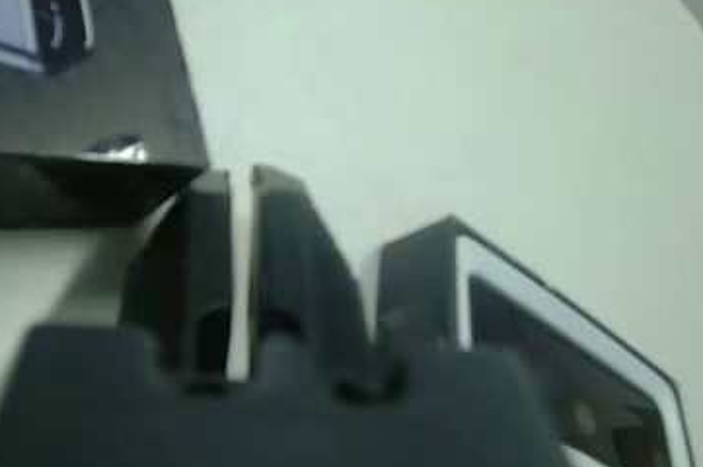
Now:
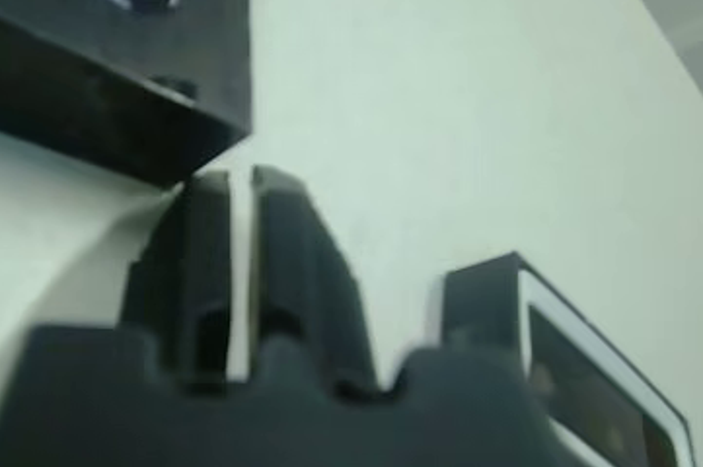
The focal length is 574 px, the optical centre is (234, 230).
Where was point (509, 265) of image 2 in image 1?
[446, 231]
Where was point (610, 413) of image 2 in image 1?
[579, 388]
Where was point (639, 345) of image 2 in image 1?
[624, 297]
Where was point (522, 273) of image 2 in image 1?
[461, 239]
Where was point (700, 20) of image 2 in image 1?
out of view
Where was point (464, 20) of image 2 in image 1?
out of view
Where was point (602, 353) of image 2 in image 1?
[567, 318]
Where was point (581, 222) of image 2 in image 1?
[550, 168]
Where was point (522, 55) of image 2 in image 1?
out of view
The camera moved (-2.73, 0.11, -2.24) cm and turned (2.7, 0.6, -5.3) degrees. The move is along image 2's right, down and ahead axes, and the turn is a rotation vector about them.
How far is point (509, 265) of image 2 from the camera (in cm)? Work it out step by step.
Same point in image 1: (446, 231)
Lens distortion: small
With the camera's turn undone = (446, 231) rotated by (-2.7, -0.6, 5.3) degrees = (437, 277)
Parallax in x = 437 - 509 = -72 px
Pixels from centre = 437 - 234 = 203 px
Depth = (focal length × move right - pixels from centre × move ahead) / parallax = (574 × (-2.73) - 203 × (-2.24)) / (-72) = (-1567.02 - (-454.72)) / (-72) = -1112.3 / (-72) = 15.4 cm
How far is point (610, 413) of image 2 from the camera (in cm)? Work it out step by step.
Same point in image 1: (579, 388)
Lens distortion: small
With the camera's turn undone = (579, 388) rotated by (-2.7, -0.6, 5.3) degrees = (559, 448)
Parallax in x = 559 - 610 = -51 px
Pixels from centre = 559 - 234 = 325 px
Depth = (focal length × move right - pixels from centre × move ahead) / parallax = (574 × (-2.73) - 325 × (-2.24)) / (-51) = (-1567.02 - (-728)) / (-51) = -839.02 / (-51) = 16.5 cm
